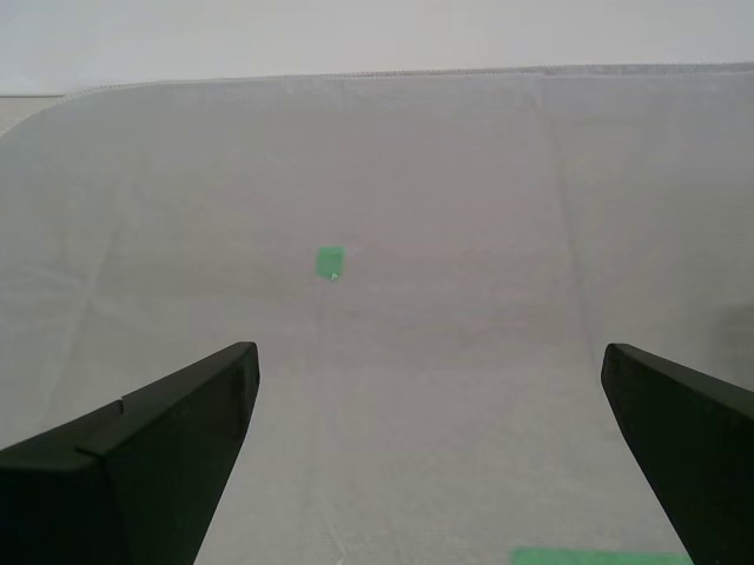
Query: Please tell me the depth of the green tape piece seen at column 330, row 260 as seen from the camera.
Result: 33.2 centimeters
